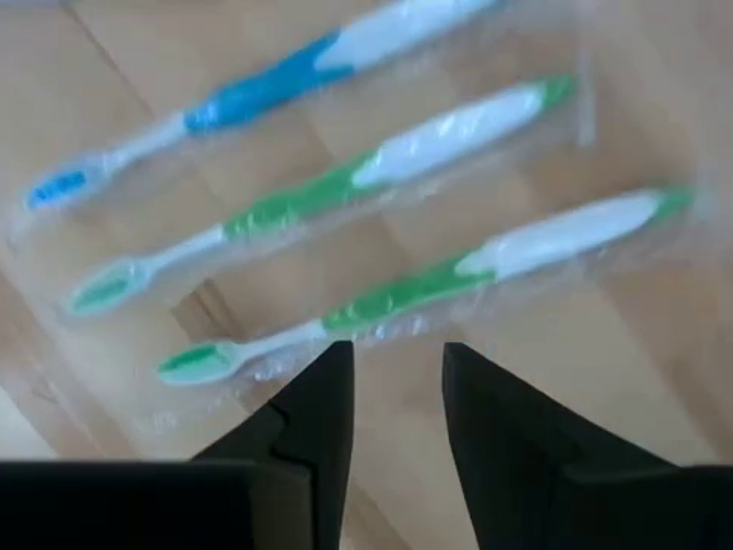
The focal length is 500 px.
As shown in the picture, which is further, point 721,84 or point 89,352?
point 89,352

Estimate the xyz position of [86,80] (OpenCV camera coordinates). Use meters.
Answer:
(-0.100, -0.070, 0.174)

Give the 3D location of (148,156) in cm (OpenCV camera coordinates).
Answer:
(-7.8, -4.3, 17.6)

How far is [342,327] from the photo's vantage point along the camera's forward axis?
178 mm

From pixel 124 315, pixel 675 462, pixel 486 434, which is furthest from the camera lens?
pixel 124 315

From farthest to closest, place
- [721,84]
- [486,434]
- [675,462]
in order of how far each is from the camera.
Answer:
[675,462] → [721,84] → [486,434]

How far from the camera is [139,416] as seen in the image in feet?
0.655

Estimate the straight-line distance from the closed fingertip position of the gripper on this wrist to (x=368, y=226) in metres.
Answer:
0.070

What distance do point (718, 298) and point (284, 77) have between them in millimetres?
153

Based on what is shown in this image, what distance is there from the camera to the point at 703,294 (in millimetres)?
157

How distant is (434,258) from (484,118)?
4.7 centimetres

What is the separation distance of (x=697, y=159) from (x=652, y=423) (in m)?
0.086

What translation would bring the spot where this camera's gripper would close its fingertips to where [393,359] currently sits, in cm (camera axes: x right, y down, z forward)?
(0.2, 1.1, 6.8)

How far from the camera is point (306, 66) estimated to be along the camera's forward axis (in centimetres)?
15.9

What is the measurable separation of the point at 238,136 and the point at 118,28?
56mm

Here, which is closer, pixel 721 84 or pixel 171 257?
pixel 721 84

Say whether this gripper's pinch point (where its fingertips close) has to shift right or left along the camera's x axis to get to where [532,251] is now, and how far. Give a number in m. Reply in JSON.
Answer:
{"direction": "right", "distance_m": 0.045}

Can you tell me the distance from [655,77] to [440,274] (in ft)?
0.280

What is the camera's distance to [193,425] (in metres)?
0.196

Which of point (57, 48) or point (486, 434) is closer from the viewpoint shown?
point (486, 434)

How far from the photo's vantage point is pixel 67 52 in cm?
17.3

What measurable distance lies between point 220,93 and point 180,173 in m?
0.032

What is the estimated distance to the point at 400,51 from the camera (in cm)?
15.5

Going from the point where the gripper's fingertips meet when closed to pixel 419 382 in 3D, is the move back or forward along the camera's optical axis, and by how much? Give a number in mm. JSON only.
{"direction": "forward", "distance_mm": 68}

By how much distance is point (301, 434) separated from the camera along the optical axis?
0.215 ft

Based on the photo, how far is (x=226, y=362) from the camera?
0.186 meters

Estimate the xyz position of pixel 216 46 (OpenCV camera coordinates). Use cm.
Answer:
(-5.0, -7.6, 16.5)
